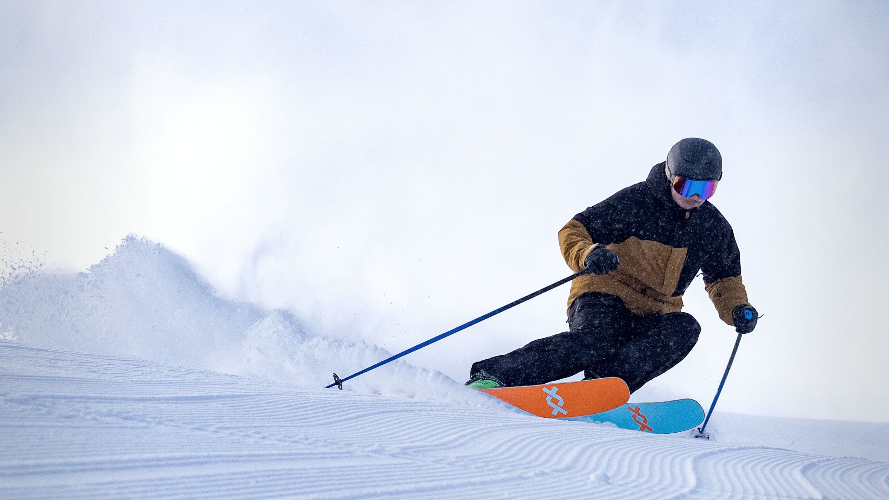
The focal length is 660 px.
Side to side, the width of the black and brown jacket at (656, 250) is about 2 feet.
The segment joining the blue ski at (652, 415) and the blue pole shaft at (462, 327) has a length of 3 feet.
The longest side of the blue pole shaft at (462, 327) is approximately 4 feet.
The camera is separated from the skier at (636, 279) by 9 feet.
